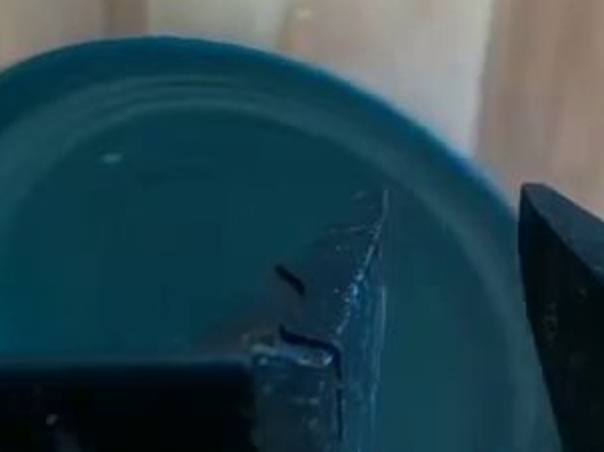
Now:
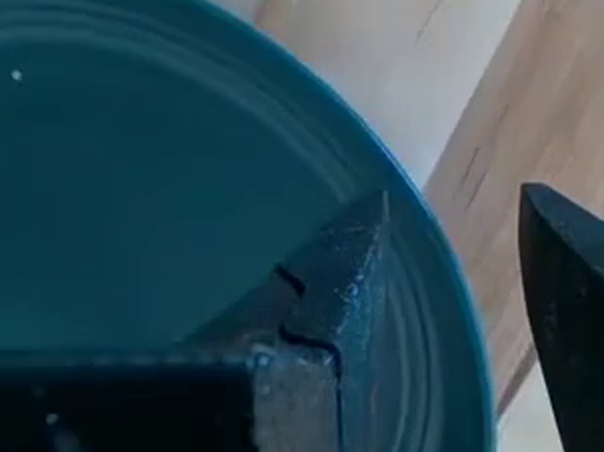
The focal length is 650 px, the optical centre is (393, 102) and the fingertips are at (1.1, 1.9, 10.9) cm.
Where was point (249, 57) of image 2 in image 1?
[283, 79]
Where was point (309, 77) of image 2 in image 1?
[336, 82]
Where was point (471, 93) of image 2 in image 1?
[484, 39]
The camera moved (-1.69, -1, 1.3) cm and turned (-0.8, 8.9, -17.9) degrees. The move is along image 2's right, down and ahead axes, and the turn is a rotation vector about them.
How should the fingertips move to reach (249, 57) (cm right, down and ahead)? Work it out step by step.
Match in image 1: (283, 79)
Lens distortion: small
Corrected for the turn = (283, 79) rotated by (0.8, -8.9, 17.9) degrees = (192, 19)
Disparity in x = 192 − 249 = -57 px
Pixels from centre = 192 − 393 = -201 px
Depth = (focal length × move right − pixels from centre × move ahead) / disparity = (650 × (-1.69) − (-201) × 1.3) / (-57) = (-1098.5 − (-261.3)) / (-57) = -837.2 / (-57) = 14.7 cm
Right of the camera = (x − centre x) × depth / focal length = (249 − 393) × 14.7 / 650 = -3.3 cm
Down from the camera = (y − centre y) × depth / focal length = (57 − 102) × 14.7 / 650 = -1.0 cm
Offset = (right, down, depth) − fingertips = (-3.3, -1.0, 14.7) − (1.1, 1.9, 10.9) = (-4.4, -2.9, 3.8) cm
Between the fingers? no
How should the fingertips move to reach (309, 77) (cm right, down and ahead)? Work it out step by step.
Match in image 1: (336, 82)
Lens distortion: small
Corrected for the turn = (336, 82) rotated by (0.8, -8.9, 17.9) degrees = (244, 39)
Disparity in x = 244 − 309 = -65 px
Pixels from centre = 244 − 393 = -149 px
Depth = (focal length × move right − pixels from centre × move ahead) / disparity = (650 × (-1.69) − (-149) × 1.3) / (-65) = (-1098.5 − (-193.7)) / (-65) = -904.8 / (-65) = 13.9 cm
Right of the camera = (x − centre x) × depth / focal length = (309 − 393) × 13.9 / 650 = -1.8 cm
Down from the camera = (y − centre y) × depth / focal length = (77 − 102) × 13.9 / 650 = -0.5 cm
Offset = (right, down, depth) − fingertips = (-1.8, -0.5, 13.9) − (1.1, 1.9, 10.9) = (-2.9, -2.4, 3.0) cm
Between the fingers? no
